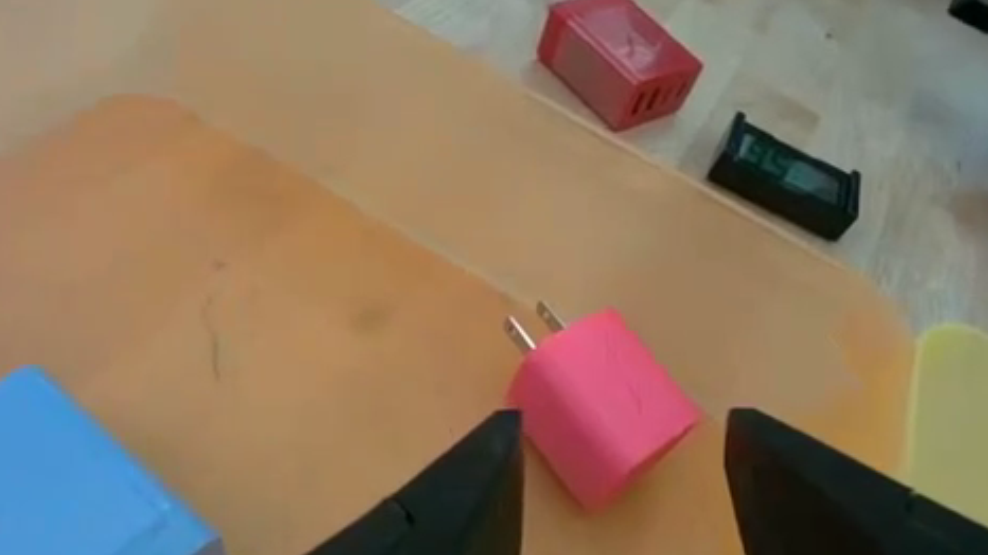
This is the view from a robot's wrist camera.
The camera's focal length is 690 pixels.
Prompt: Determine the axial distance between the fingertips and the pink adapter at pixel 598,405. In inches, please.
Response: 2.2 inches along the approach axis.

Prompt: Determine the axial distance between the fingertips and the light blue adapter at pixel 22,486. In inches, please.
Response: 0.4 inches along the approach axis.

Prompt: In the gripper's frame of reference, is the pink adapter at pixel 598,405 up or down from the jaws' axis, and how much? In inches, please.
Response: Shift 0.9 inches down.

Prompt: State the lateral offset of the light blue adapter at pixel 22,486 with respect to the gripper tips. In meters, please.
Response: About 0.110 meters to the left.

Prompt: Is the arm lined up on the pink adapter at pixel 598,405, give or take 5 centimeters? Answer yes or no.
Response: Yes.

